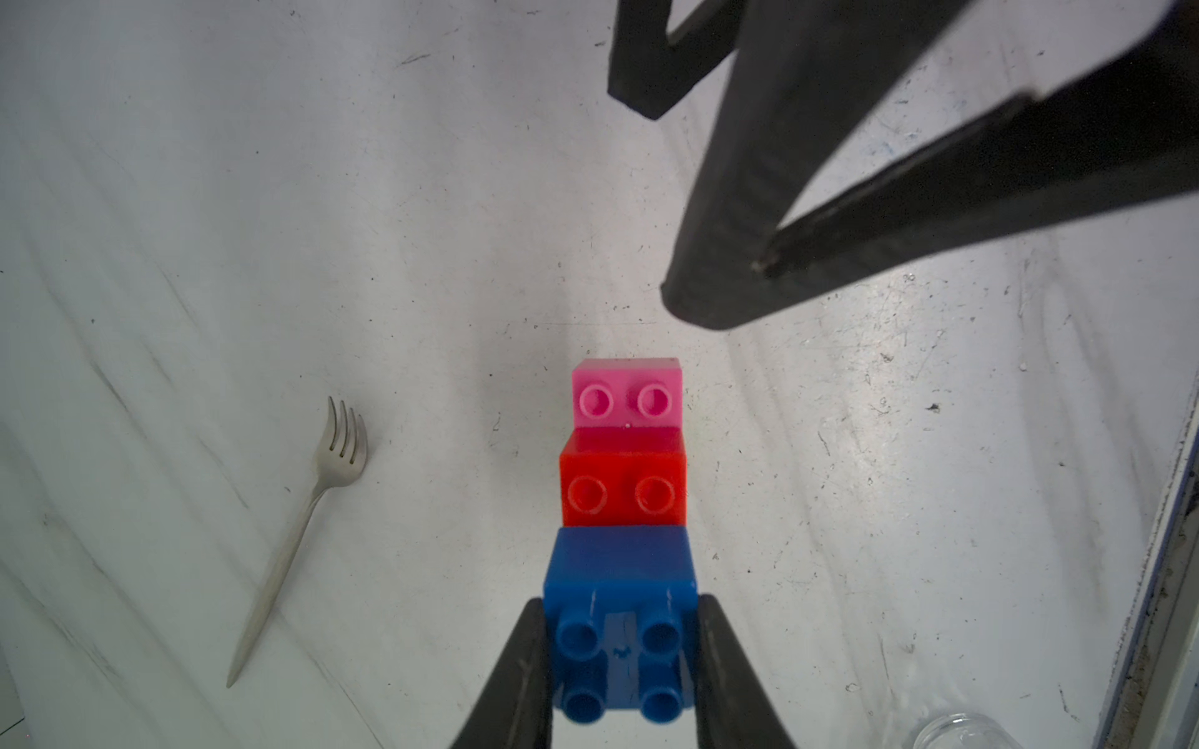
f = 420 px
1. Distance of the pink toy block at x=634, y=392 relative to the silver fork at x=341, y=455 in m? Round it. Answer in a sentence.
The silver fork at x=341, y=455 and the pink toy block at x=634, y=392 are 0.19m apart.
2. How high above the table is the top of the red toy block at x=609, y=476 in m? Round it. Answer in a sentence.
The top of the red toy block at x=609, y=476 is 0.12m above the table.
